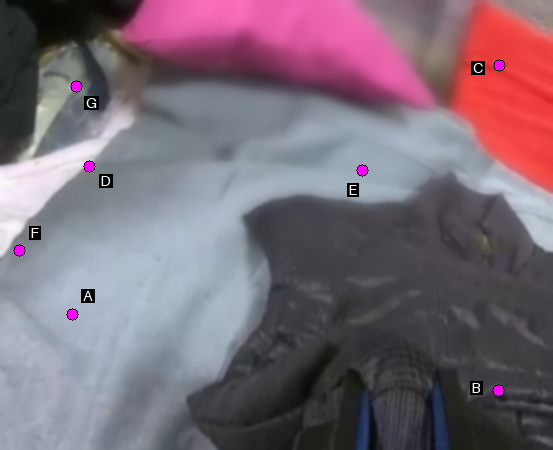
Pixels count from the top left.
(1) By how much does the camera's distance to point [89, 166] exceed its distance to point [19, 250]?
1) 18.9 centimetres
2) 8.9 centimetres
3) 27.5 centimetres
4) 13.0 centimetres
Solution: 4
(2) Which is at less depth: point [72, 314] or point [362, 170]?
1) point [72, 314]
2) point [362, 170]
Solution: 1
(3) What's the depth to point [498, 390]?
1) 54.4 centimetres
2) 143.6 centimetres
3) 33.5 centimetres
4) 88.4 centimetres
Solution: 3
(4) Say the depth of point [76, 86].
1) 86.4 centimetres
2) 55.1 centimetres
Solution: 2
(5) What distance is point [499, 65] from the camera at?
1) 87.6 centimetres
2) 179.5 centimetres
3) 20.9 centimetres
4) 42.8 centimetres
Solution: 1
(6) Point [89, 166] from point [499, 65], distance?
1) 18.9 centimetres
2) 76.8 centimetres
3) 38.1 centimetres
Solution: 2
